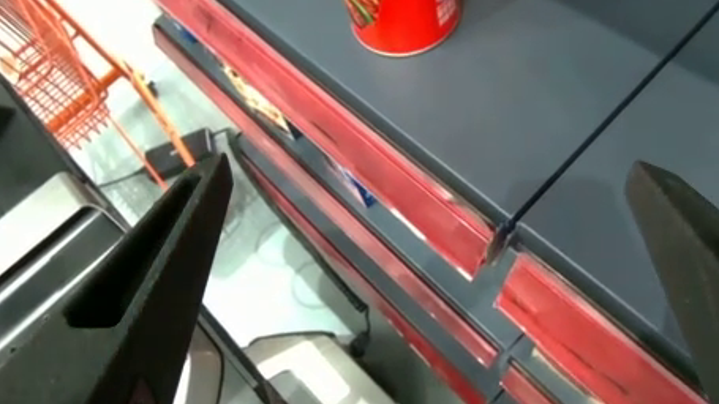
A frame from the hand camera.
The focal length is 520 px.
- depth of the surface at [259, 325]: 132.9 centimetres
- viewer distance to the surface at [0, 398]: 6.9 centimetres
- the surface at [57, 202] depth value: 45.1 centimetres
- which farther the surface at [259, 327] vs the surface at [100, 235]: the surface at [259, 327]
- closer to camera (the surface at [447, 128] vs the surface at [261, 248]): the surface at [447, 128]
